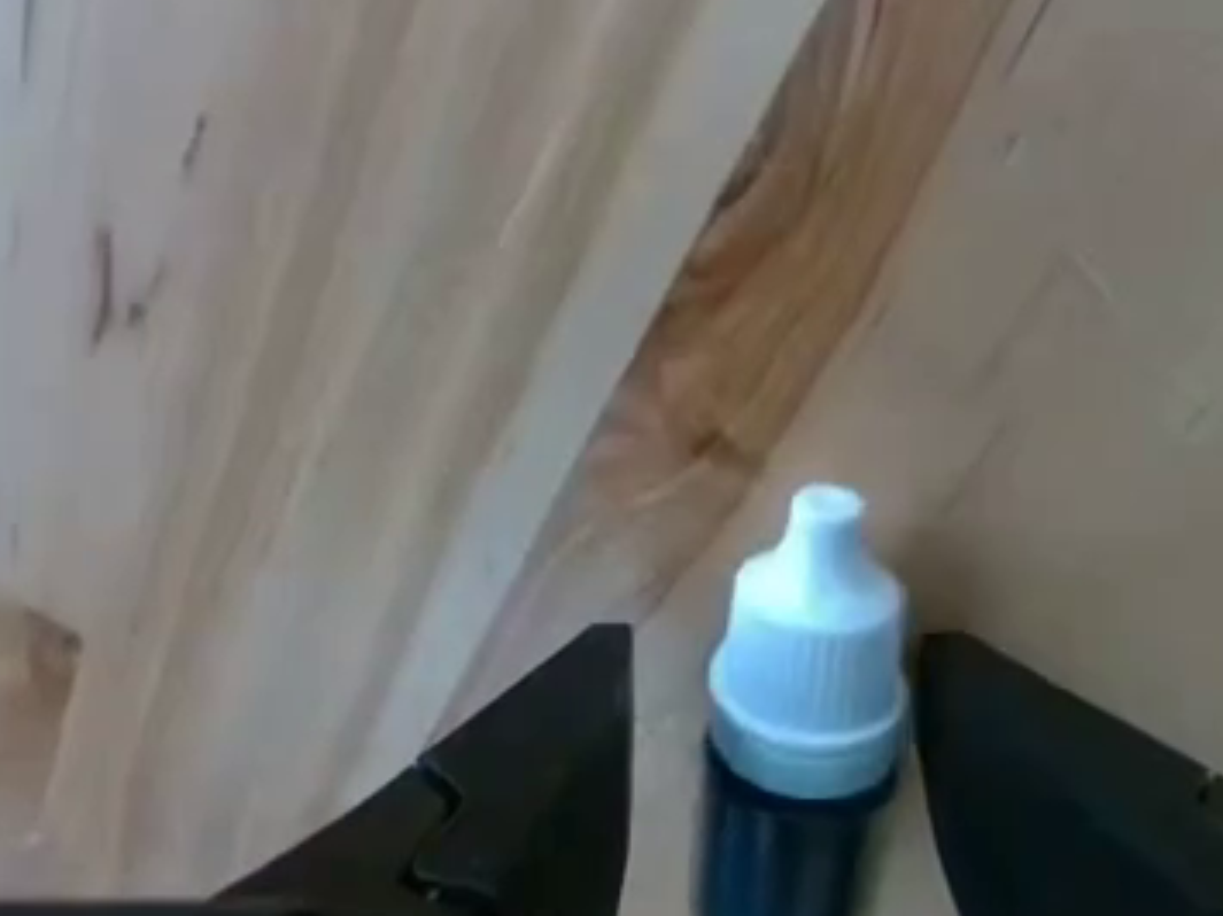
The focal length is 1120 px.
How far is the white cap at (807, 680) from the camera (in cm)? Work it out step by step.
Real size ~ 2.7 cm
Endpoints: (807, 487), (807, 797)
Size in pixels = 797 - 487 = 310 px
Depth = focal length * real size / size in pixels = 1120 * 2.7 / 310 = 9.8 cm
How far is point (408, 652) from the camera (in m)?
0.120
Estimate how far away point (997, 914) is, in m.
0.088
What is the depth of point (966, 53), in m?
0.078
